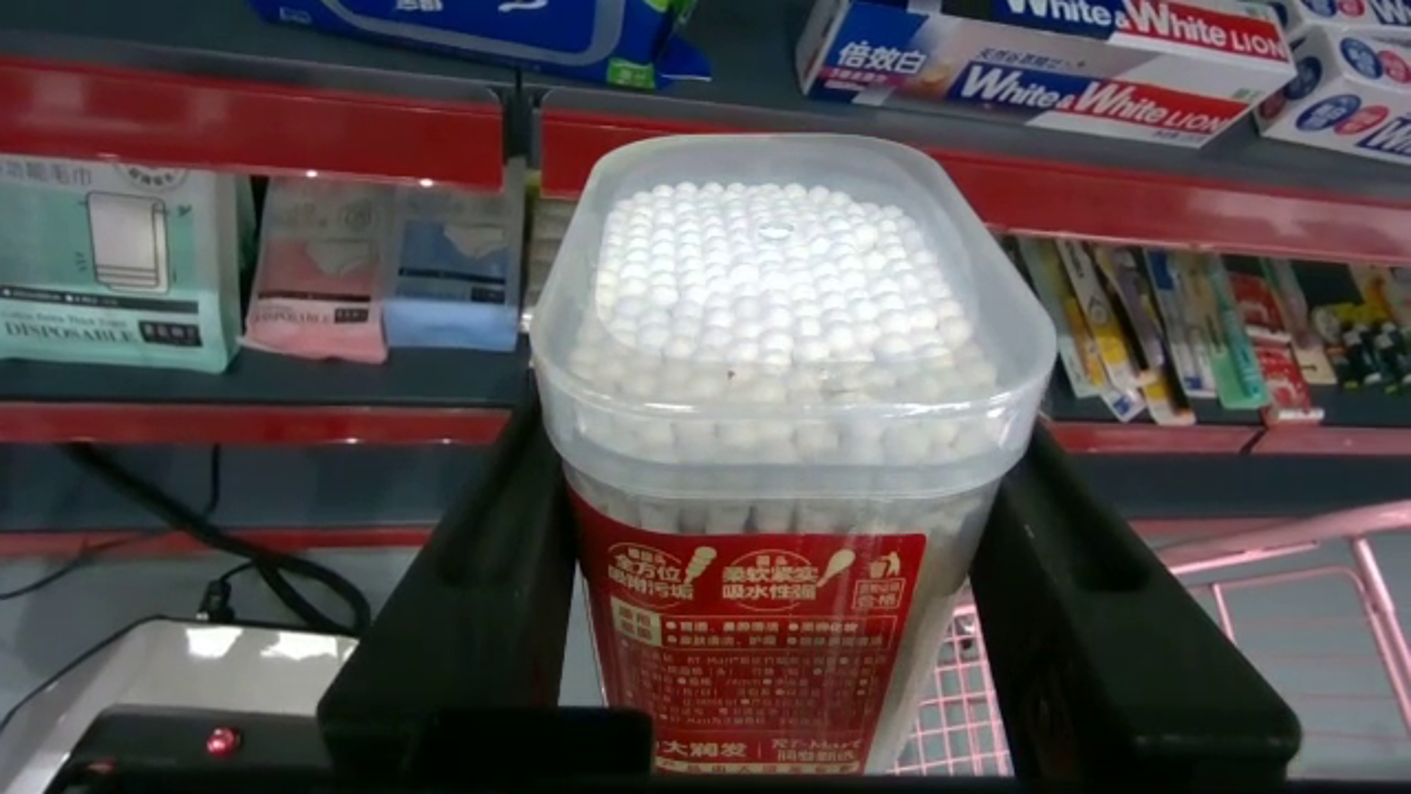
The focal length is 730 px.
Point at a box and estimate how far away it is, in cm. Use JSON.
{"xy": [1143, 69], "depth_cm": 33.1}
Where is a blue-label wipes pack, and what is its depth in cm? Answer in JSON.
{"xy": [596, 40], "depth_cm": 29.2}
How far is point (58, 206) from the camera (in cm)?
58.1
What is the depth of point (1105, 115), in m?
0.358
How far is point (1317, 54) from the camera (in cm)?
37.9
